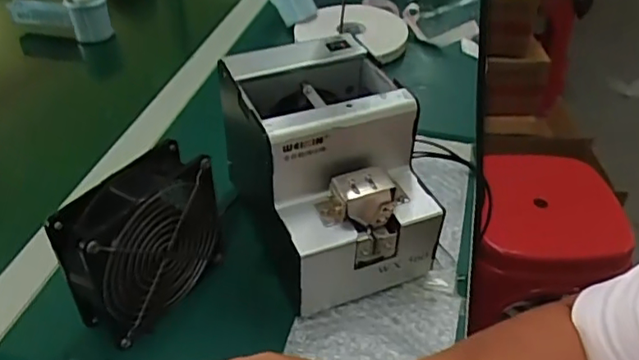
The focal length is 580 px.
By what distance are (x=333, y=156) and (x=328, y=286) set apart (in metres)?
0.108

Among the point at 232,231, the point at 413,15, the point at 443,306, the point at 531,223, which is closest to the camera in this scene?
the point at 443,306

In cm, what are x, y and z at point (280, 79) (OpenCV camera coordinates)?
(-3.4, -8.7, 49.7)

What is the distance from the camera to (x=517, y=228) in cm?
120.5

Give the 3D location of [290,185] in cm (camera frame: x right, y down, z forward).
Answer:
(-2.2, 0.4, 44.2)

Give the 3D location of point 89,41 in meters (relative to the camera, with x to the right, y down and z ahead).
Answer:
(-0.345, -0.207, 0.862)

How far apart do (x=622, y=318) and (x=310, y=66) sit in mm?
304

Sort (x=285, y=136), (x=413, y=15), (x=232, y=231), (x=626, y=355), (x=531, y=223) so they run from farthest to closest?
1. (x=531, y=223)
2. (x=413, y=15)
3. (x=232, y=231)
4. (x=285, y=136)
5. (x=626, y=355)

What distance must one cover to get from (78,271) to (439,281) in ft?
0.950

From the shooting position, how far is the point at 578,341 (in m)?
0.370

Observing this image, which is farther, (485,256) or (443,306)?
(485,256)

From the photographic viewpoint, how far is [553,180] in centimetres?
119.1

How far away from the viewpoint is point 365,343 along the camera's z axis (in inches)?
17.15

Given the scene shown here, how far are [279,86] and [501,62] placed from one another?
4.167 ft

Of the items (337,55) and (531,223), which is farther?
(531,223)

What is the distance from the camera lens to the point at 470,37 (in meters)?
0.834

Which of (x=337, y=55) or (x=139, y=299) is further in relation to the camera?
(x=337, y=55)

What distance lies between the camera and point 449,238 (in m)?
0.530

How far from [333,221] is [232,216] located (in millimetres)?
170

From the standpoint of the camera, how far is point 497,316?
92.9 centimetres

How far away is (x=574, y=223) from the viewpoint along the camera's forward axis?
123.7 cm

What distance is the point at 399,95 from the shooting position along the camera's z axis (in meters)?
0.451
